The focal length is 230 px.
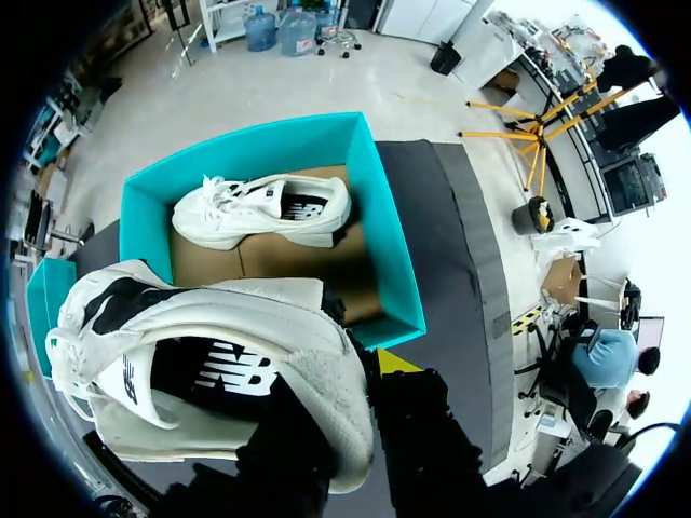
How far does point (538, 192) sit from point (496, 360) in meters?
1.968

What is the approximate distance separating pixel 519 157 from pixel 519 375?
6.304 ft

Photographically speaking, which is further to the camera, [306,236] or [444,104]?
[444,104]

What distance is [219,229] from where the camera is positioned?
26.1cm

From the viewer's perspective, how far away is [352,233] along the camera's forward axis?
375mm

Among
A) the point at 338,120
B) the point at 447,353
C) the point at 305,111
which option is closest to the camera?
the point at 338,120

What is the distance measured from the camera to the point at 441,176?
1.427ft

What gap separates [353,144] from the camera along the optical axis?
0.308 m

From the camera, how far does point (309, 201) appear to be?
321 mm

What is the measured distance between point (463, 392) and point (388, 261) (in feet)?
1.166

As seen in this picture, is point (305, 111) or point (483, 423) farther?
point (305, 111)

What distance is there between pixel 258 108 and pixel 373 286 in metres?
1.477

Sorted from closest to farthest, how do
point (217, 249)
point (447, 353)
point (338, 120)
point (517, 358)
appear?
1. point (338, 120)
2. point (217, 249)
3. point (447, 353)
4. point (517, 358)

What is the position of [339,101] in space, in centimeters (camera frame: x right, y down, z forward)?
(-14.1, -111.0, 124.2)

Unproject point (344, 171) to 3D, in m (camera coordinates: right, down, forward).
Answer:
(-0.028, -0.170, 0.382)

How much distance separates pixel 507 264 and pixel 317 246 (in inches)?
60.18

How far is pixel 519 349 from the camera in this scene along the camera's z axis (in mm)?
1352

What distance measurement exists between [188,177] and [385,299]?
36.8cm

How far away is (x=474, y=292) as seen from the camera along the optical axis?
425mm

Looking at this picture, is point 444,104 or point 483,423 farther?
point 444,104

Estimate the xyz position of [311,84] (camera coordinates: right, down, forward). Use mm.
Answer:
(-350, -1300, 1217)

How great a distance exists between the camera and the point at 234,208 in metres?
0.244

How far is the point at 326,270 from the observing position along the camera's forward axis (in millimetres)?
362
